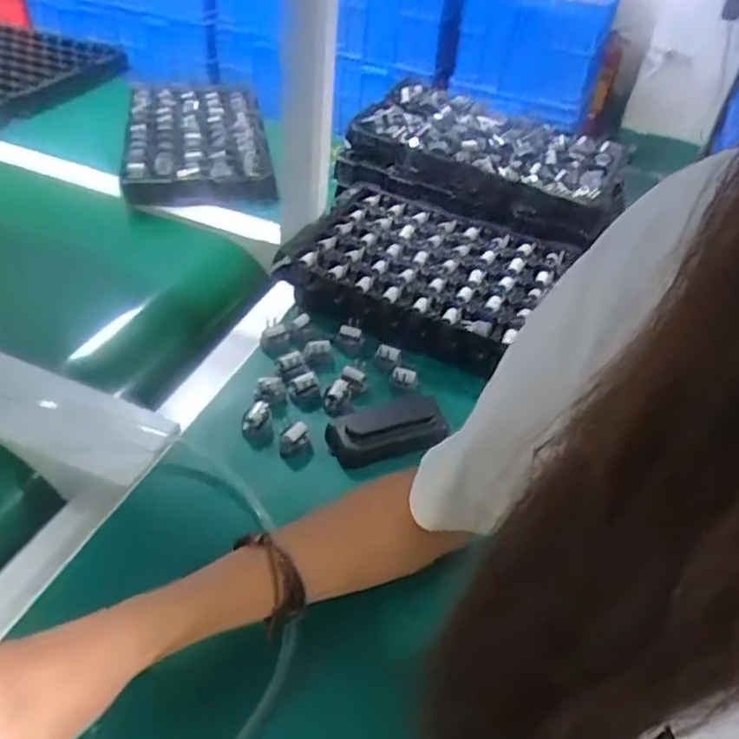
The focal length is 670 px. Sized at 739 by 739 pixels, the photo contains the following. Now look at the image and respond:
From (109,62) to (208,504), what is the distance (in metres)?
0.894

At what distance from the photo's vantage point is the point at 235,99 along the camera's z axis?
104.5cm

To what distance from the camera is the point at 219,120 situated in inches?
39.15

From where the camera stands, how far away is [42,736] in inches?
12.95

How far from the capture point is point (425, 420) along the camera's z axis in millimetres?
600

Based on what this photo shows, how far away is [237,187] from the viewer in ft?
3.018

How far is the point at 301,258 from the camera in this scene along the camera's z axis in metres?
0.710

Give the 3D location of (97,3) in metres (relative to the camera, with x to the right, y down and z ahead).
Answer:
(-0.935, -1.257, 2.313)

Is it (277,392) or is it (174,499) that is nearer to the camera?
(174,499)

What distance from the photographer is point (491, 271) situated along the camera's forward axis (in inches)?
28.22

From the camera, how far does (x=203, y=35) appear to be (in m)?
2.108

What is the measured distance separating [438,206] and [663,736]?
647 mm

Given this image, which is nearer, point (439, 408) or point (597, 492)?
point (597, 492)

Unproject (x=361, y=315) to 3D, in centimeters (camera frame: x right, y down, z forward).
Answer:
(-0.8, -5.6, 69.1)

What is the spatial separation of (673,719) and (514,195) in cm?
65.7

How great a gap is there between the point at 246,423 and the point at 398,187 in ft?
1.225

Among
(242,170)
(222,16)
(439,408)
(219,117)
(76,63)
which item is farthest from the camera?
(222,16)

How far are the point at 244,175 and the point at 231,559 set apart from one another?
2.062 ft

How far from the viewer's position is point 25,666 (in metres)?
0.340

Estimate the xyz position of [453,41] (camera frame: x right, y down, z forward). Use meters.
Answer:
(0.255, -1.002, 2.053)

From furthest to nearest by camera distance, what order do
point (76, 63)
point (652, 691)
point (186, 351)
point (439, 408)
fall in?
1. point (76, 63)
2. point (186, 351)
3. point (439, 408)
4. point (652, 691)

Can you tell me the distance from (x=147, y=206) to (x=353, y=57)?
1.464 meters

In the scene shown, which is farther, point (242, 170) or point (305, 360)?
point (242, 170)
